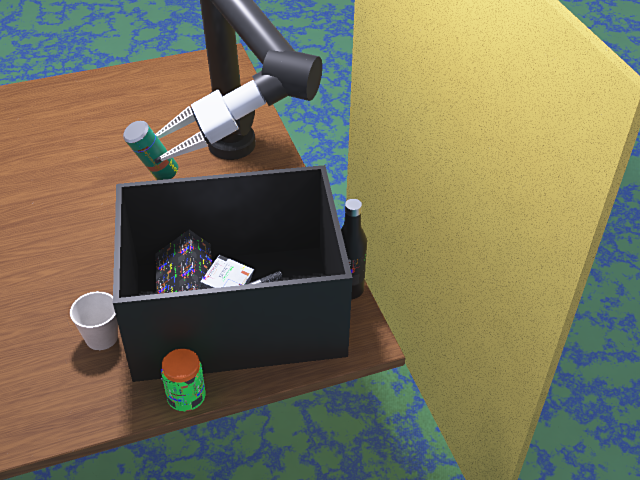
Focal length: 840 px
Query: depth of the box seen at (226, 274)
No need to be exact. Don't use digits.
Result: One hundred fifty-eight centimetres
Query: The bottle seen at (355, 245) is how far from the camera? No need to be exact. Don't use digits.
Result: One hundred fifty-eight centimetres
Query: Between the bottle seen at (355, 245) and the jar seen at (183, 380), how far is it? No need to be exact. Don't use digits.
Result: Forty-one centimetres
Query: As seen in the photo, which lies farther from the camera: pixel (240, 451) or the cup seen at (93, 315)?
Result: Pixel (240, 451)
